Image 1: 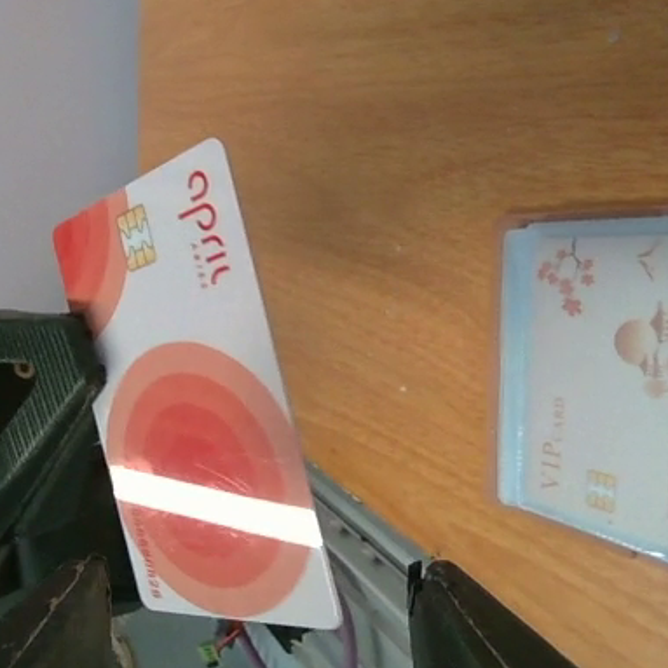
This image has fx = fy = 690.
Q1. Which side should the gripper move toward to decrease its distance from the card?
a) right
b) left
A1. b) left

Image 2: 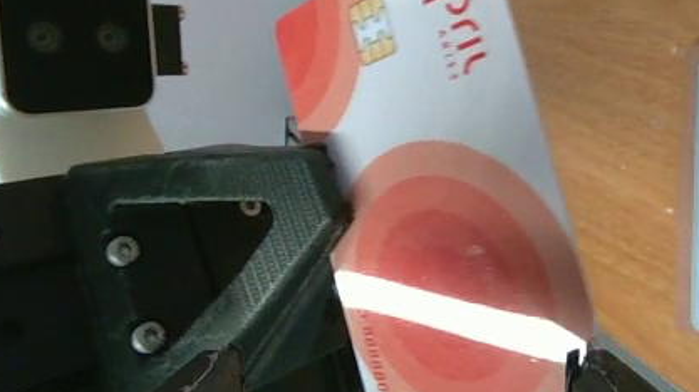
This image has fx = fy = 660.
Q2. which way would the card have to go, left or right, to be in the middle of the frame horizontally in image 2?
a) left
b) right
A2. a) left

